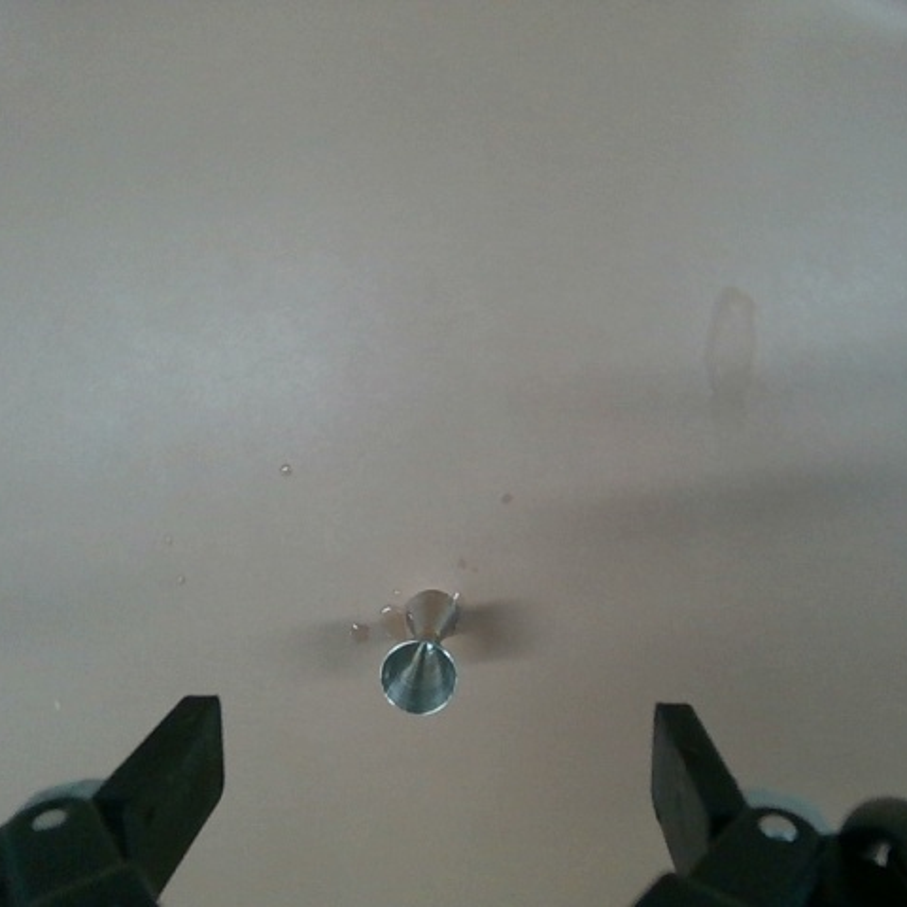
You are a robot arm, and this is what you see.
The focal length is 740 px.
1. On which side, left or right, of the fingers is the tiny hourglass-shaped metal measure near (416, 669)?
left
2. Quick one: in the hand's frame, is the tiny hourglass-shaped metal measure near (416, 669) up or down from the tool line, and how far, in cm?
down 9.7
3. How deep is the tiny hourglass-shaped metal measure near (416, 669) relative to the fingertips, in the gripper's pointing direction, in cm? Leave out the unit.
29.4
